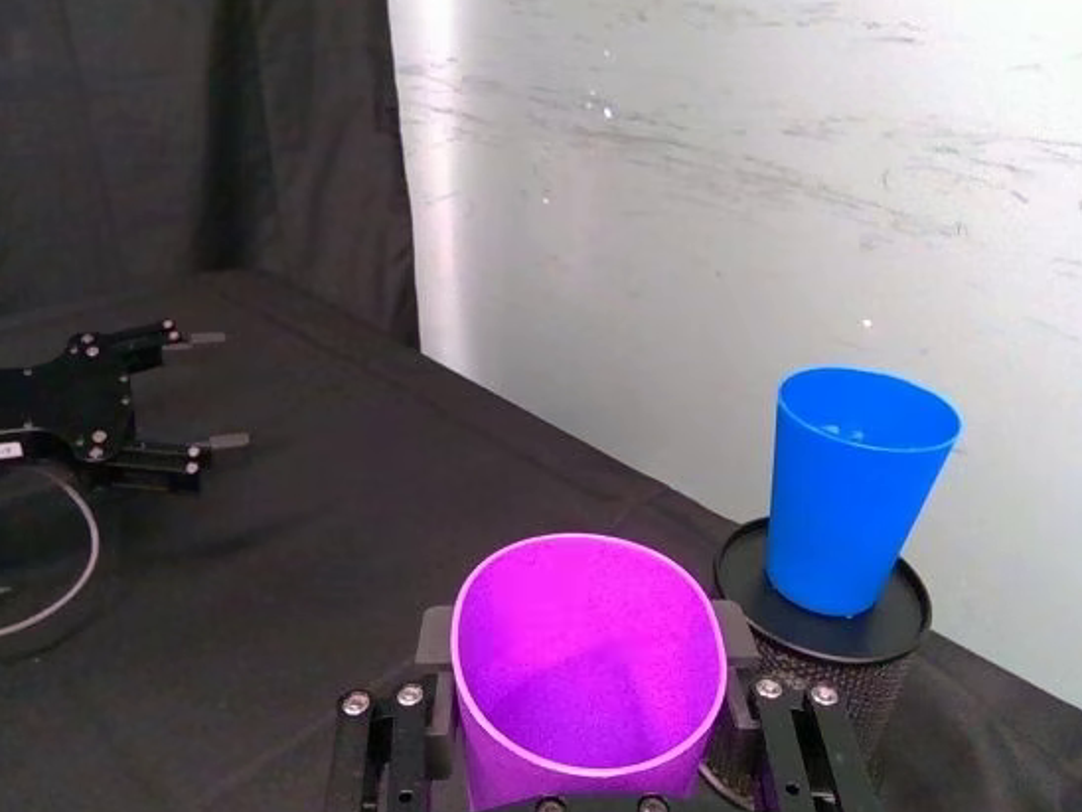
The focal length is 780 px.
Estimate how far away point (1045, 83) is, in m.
0.549
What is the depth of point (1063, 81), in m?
0.543
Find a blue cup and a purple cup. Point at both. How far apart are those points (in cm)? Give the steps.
Blue cup: at (883, 453), depth ≈ 25.4 cm
Purple cup: at (589, 656), depth ≈ 17.0 cm
Gap in the image plane ≈ 11.0 cm
Depth gap = 25.4 - 17.0 = 8.4 cm
Straight-line distance = √(gap in the image plane² + depth gap²) = √(11.0² + 8.4²) = 13.8 cm
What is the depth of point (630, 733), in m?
0.170
